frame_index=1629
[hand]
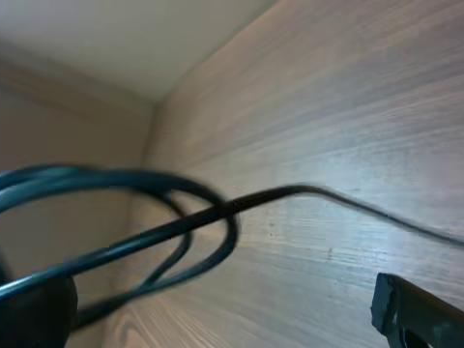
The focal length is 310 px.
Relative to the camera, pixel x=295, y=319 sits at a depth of 30.6 centimeters.
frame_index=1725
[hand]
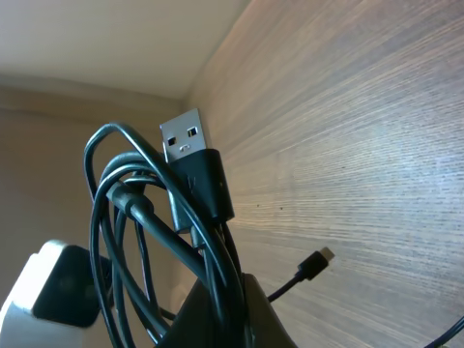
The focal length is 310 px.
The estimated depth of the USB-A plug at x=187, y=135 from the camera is 10.2 centimeters.
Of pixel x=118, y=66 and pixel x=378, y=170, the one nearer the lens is pixel x=378, y=170.
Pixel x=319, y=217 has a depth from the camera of 32.2 centimeters.
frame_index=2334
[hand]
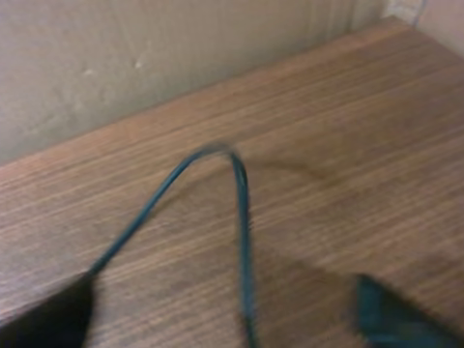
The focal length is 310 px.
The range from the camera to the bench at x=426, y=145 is 19.2 centimeters.
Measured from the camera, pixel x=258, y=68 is 25.4 centimeters away.
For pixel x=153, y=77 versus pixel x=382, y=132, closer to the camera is pixel x=382, y=132.
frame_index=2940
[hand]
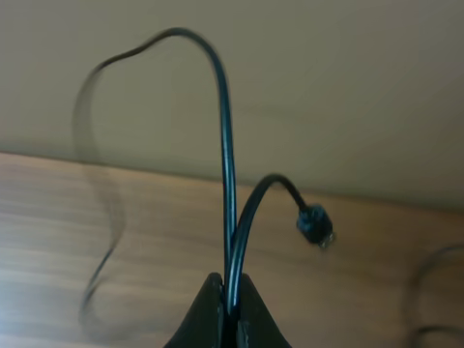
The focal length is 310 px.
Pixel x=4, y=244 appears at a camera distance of 37.2 centimeters.
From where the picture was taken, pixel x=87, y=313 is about 33.7 centimeters away.
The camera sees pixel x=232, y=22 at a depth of 30.8 centimeters.
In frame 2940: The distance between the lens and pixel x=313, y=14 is 29.7 centimeters.
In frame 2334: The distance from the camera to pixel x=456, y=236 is 15.8 centimeters.
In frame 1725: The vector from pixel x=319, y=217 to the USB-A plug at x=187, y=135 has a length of 25.0 centimeters.
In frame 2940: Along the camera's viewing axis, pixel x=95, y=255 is 37.8 centimeters out.
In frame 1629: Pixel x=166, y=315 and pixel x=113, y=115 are 58.7 centimeters apart.
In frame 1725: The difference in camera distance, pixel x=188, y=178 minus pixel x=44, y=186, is -77.2 centimeters.
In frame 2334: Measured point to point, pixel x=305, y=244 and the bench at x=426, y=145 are 10.2 centimeters apart.
